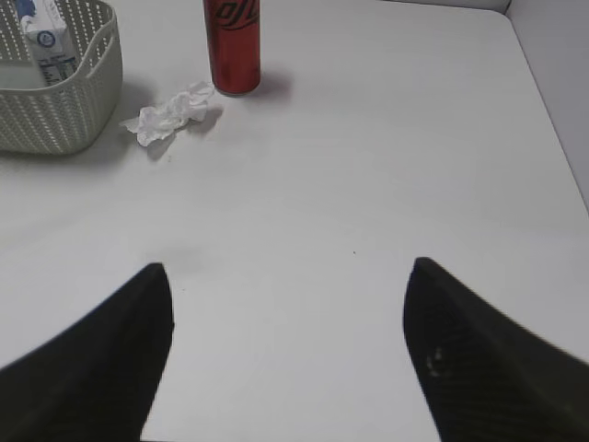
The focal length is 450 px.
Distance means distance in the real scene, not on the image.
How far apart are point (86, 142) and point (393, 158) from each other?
0.989ft

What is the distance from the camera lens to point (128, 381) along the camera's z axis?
92mm

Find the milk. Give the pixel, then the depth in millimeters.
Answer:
[51, 46], 420 millimeters

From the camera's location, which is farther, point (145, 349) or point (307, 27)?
point (307, 27)

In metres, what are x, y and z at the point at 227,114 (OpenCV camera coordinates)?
(-0.074, -0.096, 0.484)

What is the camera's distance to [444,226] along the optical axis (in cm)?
40.8

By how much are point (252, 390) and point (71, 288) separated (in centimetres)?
16.4

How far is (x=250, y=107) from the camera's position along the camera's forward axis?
0.493 metres

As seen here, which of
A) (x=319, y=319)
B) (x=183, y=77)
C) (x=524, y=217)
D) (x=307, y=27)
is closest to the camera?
(x=319, y=319)

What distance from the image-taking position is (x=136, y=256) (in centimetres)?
37.6

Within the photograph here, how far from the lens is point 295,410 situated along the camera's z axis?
1.013 ft

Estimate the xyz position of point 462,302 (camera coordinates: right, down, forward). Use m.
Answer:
(0.034, 0.020, 0.094)

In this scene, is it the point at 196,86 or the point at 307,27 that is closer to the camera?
the point at 196,86

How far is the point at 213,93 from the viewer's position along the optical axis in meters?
0.470

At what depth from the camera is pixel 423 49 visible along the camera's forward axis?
571 millimetres

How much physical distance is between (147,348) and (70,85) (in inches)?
13.32

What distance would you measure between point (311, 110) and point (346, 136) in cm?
5.2

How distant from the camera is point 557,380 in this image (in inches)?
2.67
